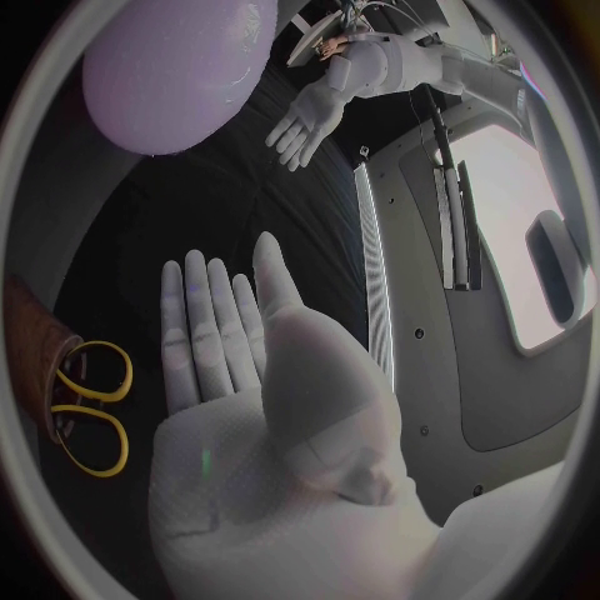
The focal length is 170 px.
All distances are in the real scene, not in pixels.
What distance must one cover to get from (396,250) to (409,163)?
1.150 metres

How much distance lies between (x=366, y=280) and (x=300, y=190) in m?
0.999

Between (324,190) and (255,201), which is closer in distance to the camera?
(255,201)

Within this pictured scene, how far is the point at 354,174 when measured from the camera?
239.2 centimetres

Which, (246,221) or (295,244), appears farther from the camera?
(295,244)

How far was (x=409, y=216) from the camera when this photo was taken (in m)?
1.482

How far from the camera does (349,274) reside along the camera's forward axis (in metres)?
1.431

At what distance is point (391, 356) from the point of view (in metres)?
1.251

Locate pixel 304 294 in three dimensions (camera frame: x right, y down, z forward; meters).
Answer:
(0.050, -0.020, 0.943)

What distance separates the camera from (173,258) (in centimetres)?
47.6

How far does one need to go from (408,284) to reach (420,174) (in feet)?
3.958

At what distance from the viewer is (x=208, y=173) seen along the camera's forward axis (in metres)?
0.612

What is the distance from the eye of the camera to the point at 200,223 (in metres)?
0.567

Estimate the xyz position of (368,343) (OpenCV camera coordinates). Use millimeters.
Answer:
(663, 325, 1434)

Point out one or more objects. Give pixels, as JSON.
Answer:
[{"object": "yellow-handled scissors", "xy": [93, 411]}]

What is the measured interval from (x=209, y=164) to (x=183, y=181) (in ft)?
0.532

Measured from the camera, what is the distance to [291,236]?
955mm

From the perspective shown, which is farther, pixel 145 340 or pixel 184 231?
pixel 184 231
